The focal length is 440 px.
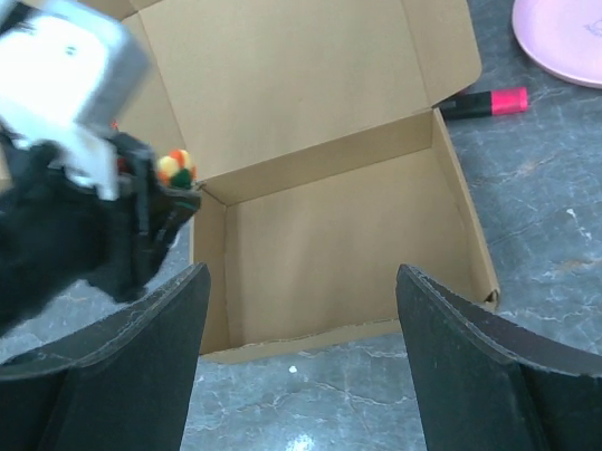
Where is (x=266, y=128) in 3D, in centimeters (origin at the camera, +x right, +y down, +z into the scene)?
(-3.4, -9.7, 43.5)

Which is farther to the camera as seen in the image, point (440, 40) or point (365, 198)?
point (365, 198)

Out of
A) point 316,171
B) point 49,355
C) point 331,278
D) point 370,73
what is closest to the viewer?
point 49,355

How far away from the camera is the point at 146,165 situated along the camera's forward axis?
21.1 cm

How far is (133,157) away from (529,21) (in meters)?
0.444

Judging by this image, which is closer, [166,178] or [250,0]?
[166,178]

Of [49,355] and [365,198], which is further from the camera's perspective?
[365,198]

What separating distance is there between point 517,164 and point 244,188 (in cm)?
27.9

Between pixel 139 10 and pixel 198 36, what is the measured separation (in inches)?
2.66

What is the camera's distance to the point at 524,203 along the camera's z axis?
1.295ft

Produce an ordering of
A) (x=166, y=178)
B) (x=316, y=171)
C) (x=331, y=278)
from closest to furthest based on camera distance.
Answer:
(x=166, y=178)
(x=331, y=278)
(x=316, y=171)

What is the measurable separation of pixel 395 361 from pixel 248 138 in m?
0.254

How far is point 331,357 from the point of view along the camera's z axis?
40.3cm

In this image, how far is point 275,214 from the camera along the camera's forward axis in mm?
483

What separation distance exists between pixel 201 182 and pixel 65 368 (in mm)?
410

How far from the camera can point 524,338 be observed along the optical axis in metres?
0.084

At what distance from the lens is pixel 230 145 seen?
0.447 metres

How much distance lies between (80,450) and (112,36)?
0.147 meters

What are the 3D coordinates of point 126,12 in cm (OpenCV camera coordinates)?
(-17.3, -21.2, 42.8)

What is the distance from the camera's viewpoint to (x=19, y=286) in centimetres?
18.5

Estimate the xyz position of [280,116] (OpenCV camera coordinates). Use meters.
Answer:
(-0.020, -0.108, 0.429)

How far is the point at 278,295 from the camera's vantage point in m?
0.444

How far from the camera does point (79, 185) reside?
204mm
